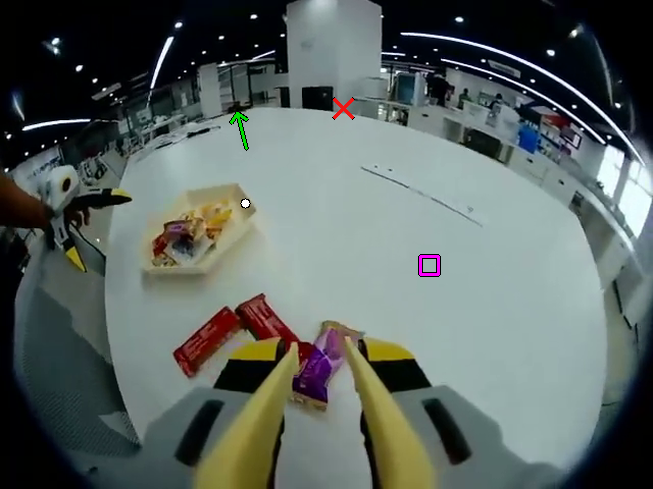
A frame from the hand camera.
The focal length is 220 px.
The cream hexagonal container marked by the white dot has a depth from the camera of 32.1 centimetres.
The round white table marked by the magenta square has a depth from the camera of 25.5 centimetres.
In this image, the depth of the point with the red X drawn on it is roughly 248.9 centimetres.
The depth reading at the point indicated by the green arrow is 144.2 centimetres.
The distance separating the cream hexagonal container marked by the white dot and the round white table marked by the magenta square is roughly 28.5 centimetres.
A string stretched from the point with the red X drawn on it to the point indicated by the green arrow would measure 163.5 centimetres.
